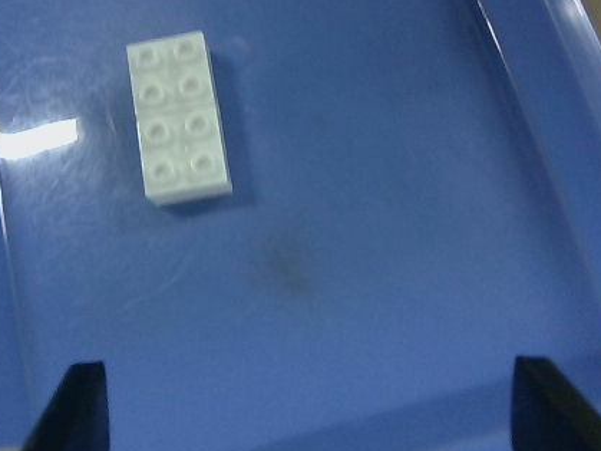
### i need the depth for the blue tray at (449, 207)
Report lengths in inches. Digits only.
10.3

### Does the TCP fall short of the block after 2 inches along its heading? Yes or no?
yes

### Across and up/down, how far is the block from where the TCP is pointing, in inches?
left: 1.7 and up: 2.3

### Determine the lateral and vertical displacement of the end effector required to align it with the blue tray in the gripper's own frame. Report lengths in inches.
right: 2.5 and up: 0.7

